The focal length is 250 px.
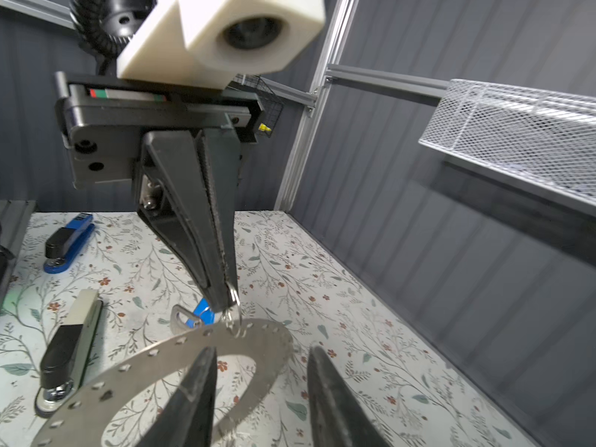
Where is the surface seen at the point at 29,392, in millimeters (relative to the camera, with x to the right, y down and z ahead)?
(-310, 184, 254)

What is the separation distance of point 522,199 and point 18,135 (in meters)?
0.996

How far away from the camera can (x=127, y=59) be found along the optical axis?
9.3 cm

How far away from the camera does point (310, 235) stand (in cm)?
85.7

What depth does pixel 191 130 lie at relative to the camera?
112mm

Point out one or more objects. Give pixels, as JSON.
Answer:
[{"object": "keyring", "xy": [151, 360]}, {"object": "blue tag", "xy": [203, 309]}]

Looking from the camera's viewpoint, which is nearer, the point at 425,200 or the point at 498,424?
the point at 498,424

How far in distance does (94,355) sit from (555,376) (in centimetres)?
72.4

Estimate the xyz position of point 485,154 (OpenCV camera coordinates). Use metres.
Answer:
(0.285, -0.101, 0.431)

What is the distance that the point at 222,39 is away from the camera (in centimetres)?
7.1

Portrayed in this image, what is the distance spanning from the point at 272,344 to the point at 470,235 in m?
0.555

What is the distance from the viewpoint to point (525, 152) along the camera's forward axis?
0.406 metres

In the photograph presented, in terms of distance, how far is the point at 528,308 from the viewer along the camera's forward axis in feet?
1.667

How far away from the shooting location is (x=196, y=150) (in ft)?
0.359

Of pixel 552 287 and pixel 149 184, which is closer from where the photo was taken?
pixel 149 184

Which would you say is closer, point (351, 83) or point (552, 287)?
point (552, 287)

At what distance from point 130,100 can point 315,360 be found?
4.81 inches

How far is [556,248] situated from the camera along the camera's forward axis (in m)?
0.480
